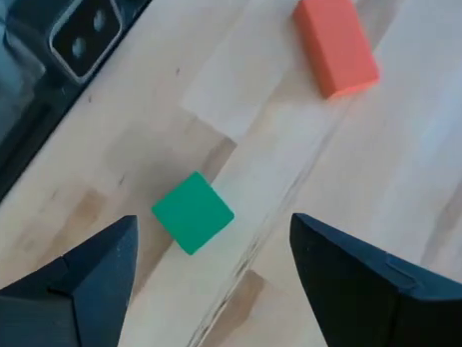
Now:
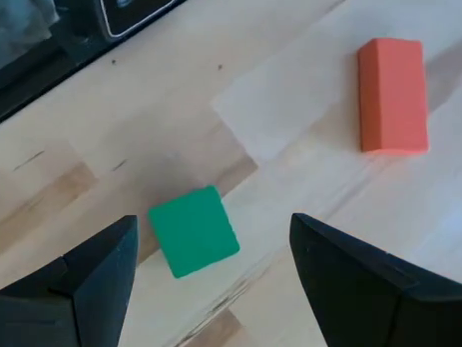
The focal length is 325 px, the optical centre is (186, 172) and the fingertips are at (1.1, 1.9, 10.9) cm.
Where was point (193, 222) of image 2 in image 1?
[188, 206]
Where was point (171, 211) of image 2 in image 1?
[168, 203]
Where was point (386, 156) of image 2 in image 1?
[347, 96]
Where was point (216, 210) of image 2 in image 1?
[204, 191]
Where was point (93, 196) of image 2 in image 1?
[109, 212]
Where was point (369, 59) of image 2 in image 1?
[303, 18]
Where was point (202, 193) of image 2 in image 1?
[189, 181]
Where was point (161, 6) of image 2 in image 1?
[110, 41]
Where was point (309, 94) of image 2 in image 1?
[262, 66]
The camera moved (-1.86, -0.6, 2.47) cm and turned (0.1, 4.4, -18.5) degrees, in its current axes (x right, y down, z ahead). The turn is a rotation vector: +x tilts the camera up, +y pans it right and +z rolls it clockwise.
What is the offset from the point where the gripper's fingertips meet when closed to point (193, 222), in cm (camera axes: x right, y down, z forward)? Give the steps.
Same point in image 1: (188, 206)
Lens distortion: small
Without the rotation = (188, 206) rotated by (-0.1, -4.4, 18.5) degrees = (152, 202)
Disparity in x = 152 - 193 = -41 px
Pixels from centre = 152 - 186 = -34 px
Depth = (focal length · move right - pixels from centre · move ahead) / disparity = (325 · (-1.86) - (-34) · 2.47) / (-41) = (-604.5 - (-83.98)) / (-41) = -520.52 / (-41) = 12.7 cm
Right of the camera = (x - centre x) · depth / focal length = (193 - 186) · 12.7 / 325 = 0.3 cm
Down from the camera = (y - centre y) · depth / focal length = (222 - 172) · 12.7 / 325 = 2.0 cm
From the fingertips = (right, down, depth) - fingertips = (0.3, 2.0, 12.7) - (1.1, 1.9, 10.9) = (-0.8, 0.1, 1.8) cm
Between the fingers? no
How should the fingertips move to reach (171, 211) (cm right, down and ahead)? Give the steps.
Same point in image 1: (168, 203)
Lens distortion: small
Without the rotation = (168, 203) rotated by (-0.1, -4.4, 18.5) degrees = (134, 192)
Disparity in x = 134 - 171 = -37 px
Pixels from centre = 134 - 186 = -52 px
Depth = (focal length · move right - pixels from centre · move ahead) / disparity = (325 · (-1.86) - (-52) · 2.47) / (-37) = (-604.5 - (-128.44)) / (-37) = -476.06 / (-37) = 12.9 cm
Right of the camera = (x - centre x) · depth / focal length = (171 - 186) · 12.9 / 325 = -0.6 cm
Down from the camera = (y - centre y) · depth / focal length = (211 - 172) · 12.9 / 325 = 1.5 cm
From the fingertips = (right, down, depth) - fingertips = (-0.6, 1.5, 12.9) - (1.1, 1.9, 10.9) = (-1.7, -0.4, 2.0) cm
Between the fingers? no
